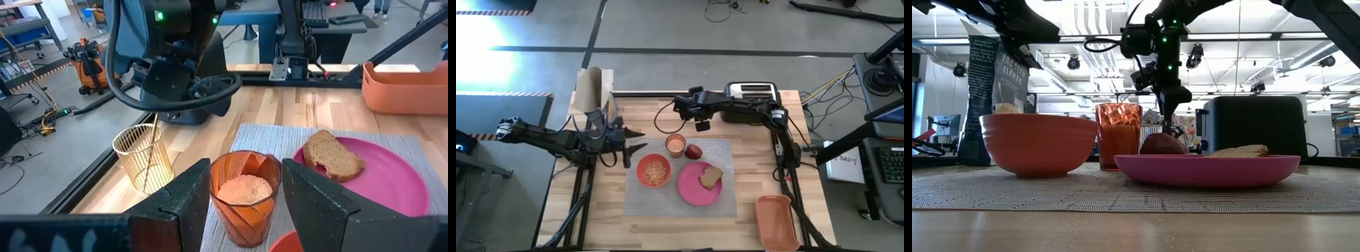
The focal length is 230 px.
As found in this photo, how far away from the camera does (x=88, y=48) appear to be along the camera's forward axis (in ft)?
8.43

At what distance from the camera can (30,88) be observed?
9.674 feet

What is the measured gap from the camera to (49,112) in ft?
8.01

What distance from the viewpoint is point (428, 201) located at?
31.1 centimetres

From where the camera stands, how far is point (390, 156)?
0.39 meters

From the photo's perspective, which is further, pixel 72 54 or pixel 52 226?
pixel 72 54

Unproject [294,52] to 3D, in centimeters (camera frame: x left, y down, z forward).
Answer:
(-18.5, -20.4, 61.2)

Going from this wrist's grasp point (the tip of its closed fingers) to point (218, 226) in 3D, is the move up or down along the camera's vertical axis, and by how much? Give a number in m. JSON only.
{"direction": "down", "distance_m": 0.128}

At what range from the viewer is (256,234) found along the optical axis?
0.927ft

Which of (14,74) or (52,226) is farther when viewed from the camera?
(14,74)

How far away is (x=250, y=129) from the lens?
528 millimetres

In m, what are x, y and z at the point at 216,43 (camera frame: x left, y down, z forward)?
(0.024, -0.219, 0.584)

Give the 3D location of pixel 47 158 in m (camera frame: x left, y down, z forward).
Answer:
(1.479, 0.252, 1.856)

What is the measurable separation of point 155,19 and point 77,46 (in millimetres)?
3016

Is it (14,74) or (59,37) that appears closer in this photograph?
(14,74)

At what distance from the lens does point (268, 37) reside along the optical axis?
3.314 ft

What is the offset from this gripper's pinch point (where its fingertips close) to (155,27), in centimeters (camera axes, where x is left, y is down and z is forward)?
(7.6, -11.2, 9.9)

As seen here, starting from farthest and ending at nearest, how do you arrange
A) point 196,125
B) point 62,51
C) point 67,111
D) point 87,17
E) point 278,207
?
point 87,17
point 62,51
point 67,111
point 196,125
point 278,207

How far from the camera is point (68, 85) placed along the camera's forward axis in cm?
304.8

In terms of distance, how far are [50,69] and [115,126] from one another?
7.987 feet

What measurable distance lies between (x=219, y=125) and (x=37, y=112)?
9.485ft

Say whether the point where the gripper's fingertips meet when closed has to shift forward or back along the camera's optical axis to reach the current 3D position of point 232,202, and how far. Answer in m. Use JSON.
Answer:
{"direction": "forward", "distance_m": 0.177}

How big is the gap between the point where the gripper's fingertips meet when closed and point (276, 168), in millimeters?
177

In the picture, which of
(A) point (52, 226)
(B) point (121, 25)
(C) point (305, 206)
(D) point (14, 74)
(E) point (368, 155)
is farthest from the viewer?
(D) point (14, 74)

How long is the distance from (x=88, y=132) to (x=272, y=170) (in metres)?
2.26

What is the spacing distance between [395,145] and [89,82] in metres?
3.09

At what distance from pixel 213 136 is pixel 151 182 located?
17.9 cm
